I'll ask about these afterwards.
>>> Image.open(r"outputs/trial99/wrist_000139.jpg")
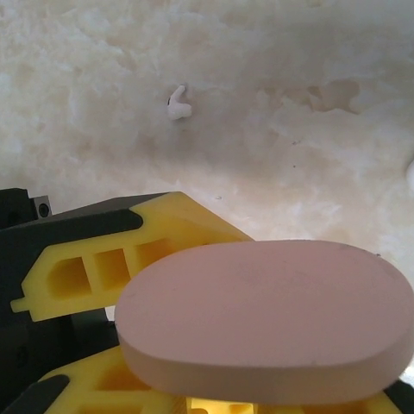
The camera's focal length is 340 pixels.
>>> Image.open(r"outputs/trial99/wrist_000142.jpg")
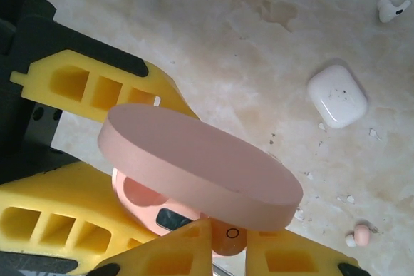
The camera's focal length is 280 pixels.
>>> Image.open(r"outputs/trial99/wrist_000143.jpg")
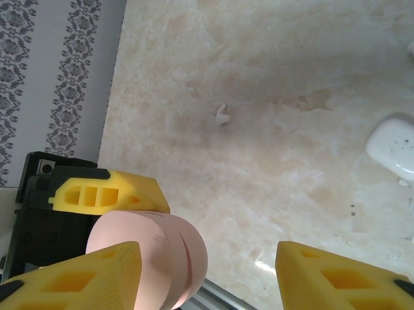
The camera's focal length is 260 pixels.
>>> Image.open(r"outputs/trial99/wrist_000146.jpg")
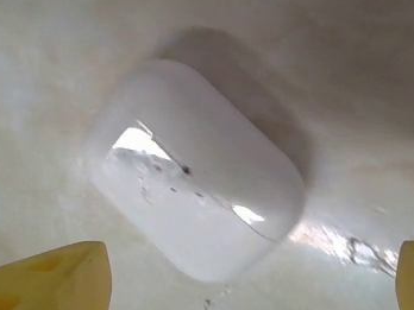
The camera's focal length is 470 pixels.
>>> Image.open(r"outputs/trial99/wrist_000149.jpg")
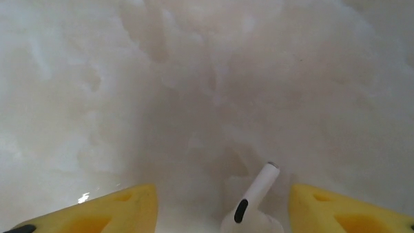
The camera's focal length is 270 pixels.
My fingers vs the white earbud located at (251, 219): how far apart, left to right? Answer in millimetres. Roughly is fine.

11 millimetres to the right

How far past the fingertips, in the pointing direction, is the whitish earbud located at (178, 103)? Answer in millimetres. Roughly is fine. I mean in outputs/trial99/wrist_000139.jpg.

approximately 256 millimetres

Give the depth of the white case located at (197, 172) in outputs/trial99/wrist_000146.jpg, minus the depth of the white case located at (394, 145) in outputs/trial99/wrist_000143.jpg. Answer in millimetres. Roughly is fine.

-122 millimetres

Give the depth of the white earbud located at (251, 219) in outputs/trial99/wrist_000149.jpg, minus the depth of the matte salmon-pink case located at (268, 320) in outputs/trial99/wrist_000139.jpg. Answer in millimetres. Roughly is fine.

45 millimetres

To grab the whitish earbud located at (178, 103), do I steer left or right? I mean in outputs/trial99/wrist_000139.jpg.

left

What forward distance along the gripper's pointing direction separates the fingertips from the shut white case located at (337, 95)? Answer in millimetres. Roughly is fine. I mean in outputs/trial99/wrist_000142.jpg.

approximately 189 millimetres

